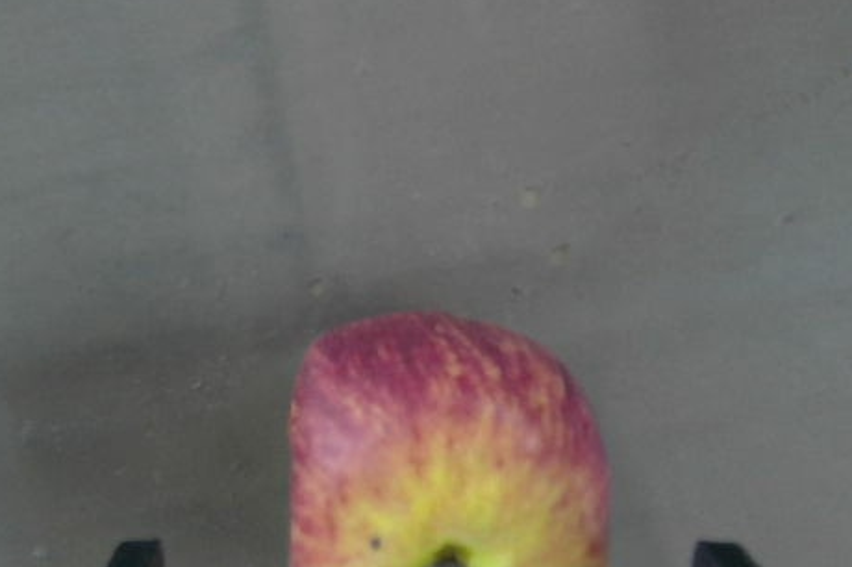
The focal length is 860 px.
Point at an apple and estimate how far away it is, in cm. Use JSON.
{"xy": [447, 558], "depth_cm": 18.2}
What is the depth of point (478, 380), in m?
0.186
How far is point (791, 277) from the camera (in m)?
0.237
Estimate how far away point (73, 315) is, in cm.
23.8
